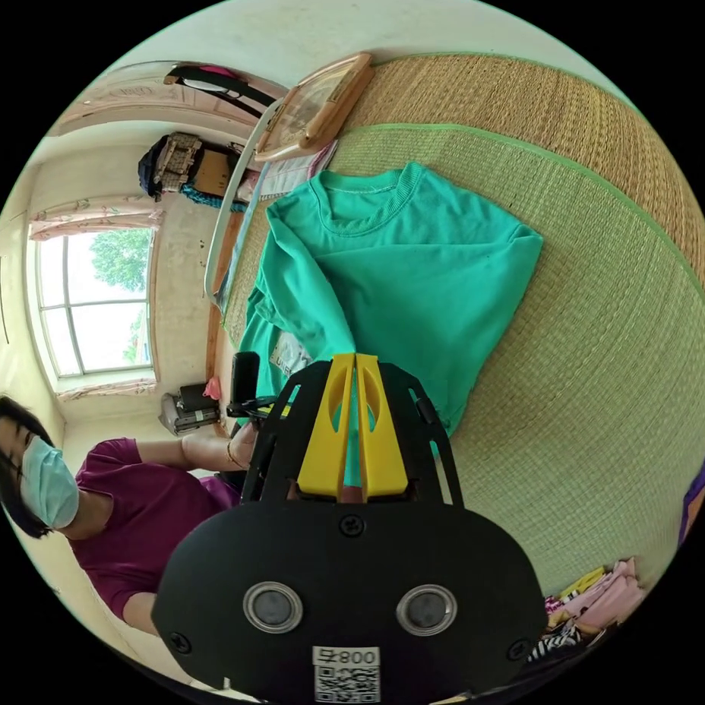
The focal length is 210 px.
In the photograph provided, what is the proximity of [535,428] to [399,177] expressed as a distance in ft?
1.048

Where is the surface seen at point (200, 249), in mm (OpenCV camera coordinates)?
(-1722, -1180, 1893)

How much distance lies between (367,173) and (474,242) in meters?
0.214

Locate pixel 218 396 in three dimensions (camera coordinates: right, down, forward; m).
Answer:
(-1.946, 0.616, 2.687)

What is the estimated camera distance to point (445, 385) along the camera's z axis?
211mm

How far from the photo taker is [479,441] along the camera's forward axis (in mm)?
195

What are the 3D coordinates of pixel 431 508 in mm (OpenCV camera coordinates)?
(21, 42, 45)

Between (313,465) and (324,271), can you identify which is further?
(324,271)

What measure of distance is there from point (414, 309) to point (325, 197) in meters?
0.270

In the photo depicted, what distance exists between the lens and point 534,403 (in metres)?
0.158

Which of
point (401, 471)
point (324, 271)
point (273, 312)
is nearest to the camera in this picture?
point (401, 471)

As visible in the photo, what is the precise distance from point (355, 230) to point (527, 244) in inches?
8.80

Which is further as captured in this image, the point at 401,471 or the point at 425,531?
the point at 401,471

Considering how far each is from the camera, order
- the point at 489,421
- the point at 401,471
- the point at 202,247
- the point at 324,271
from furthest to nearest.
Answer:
1. the point at 202,247
2. the point at 324,271
3. the point at 489,421
4. the point at 401,471

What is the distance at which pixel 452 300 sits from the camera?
200 millimetres

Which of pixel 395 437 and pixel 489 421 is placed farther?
pixel 489 421

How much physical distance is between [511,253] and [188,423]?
3.883m

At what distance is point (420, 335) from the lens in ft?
0.757

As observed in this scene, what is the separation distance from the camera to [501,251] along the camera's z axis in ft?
0.486

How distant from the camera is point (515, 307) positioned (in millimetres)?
157

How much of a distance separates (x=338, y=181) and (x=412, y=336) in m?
0.299

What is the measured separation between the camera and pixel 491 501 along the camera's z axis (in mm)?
179

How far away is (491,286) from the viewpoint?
159mm
